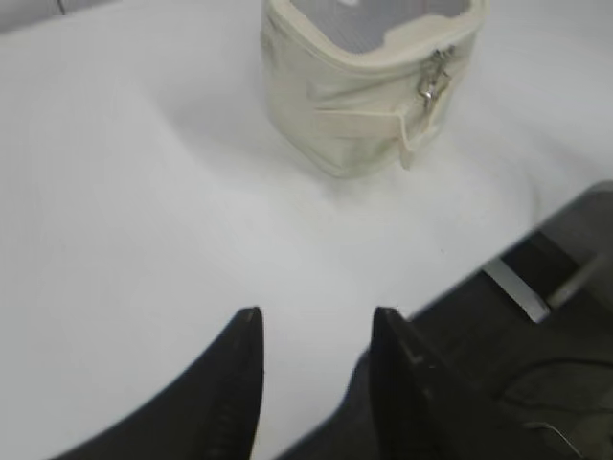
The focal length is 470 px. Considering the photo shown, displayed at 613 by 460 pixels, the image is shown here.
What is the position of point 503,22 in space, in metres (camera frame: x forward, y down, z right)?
(0.628, -0.253, 0.260)

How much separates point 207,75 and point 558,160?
393 millimetres

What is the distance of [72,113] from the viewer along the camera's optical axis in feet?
1.66

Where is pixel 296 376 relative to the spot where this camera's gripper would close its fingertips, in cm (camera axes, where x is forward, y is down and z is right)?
(22.9, 8.4, -1.0)

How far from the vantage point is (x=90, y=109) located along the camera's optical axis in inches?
20.01

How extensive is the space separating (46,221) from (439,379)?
1.395 feet

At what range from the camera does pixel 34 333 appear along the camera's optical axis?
363 millimetres

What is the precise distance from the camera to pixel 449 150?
48.9 cm

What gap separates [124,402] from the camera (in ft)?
1.10

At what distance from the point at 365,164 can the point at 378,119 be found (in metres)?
0.06

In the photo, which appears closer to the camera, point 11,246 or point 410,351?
point 410,351

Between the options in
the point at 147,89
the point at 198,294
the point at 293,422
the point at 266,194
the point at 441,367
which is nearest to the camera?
the point at 441,367

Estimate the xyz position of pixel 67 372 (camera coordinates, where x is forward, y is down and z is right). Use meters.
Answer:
(0.346, 0.115, -0.174)

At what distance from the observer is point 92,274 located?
39.3cm

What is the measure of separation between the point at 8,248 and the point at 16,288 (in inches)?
1.70

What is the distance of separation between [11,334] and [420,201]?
0.36 metres

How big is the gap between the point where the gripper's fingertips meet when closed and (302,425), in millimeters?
236

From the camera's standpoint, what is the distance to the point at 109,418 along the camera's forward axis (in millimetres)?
328

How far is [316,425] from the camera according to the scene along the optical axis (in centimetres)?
32.9

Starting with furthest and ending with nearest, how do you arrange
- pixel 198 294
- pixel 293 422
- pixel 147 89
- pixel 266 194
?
pixel 147 89
pixel 266 194
pixel 198 294
pixel 293 422

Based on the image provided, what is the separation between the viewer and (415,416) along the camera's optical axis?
7.8cm

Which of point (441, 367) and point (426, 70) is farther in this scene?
point (426, 70)

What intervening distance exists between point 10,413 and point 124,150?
251 mm

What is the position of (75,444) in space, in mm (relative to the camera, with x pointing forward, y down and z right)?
(318, 154, -155)

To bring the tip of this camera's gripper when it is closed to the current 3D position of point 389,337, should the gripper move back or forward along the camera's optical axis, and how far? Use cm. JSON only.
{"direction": "back", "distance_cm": 2.1}

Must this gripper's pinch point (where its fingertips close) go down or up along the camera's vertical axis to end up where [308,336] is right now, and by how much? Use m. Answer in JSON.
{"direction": "down", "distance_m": 0.060}

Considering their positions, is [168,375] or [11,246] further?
[11,246]
